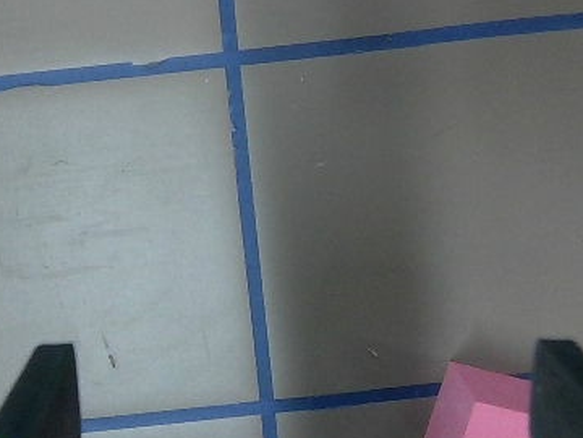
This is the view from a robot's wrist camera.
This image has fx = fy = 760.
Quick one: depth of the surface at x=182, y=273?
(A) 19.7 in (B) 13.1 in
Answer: (A) 19.7 in
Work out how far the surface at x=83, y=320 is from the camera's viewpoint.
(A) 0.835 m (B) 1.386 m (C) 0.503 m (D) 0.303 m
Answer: (C) 0.503 m
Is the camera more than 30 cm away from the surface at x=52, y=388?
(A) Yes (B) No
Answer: (B) No
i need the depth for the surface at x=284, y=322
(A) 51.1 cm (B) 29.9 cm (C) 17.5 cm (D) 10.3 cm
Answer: (A) 51.1 cm
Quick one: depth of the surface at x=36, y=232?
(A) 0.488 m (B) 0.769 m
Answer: (A) 0.488 m
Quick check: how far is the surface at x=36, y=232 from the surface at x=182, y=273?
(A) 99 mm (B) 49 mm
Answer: (A) 99 mm
